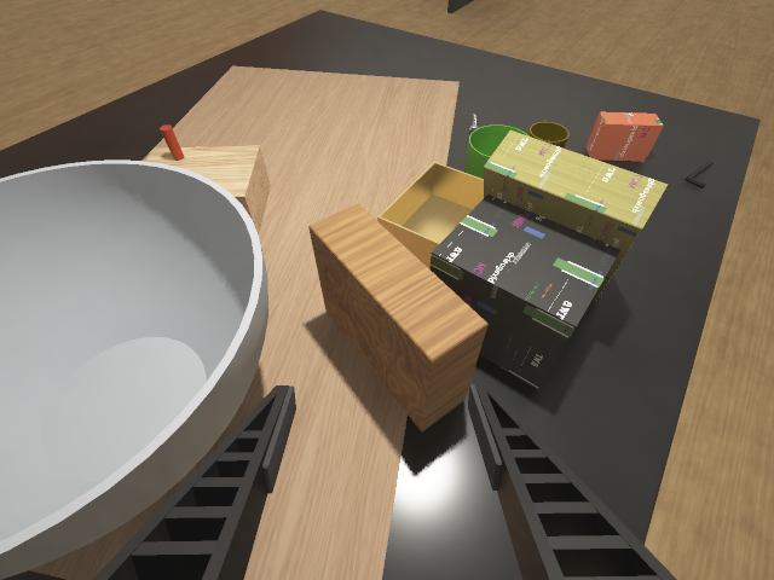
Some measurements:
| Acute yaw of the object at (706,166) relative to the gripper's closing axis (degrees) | 37 |
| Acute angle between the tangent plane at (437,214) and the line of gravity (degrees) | 90 |
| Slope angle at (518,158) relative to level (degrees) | 18 |
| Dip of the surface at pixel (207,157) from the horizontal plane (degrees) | 0 |
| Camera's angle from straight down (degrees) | 40 |
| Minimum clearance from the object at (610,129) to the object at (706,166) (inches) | 1.8 |
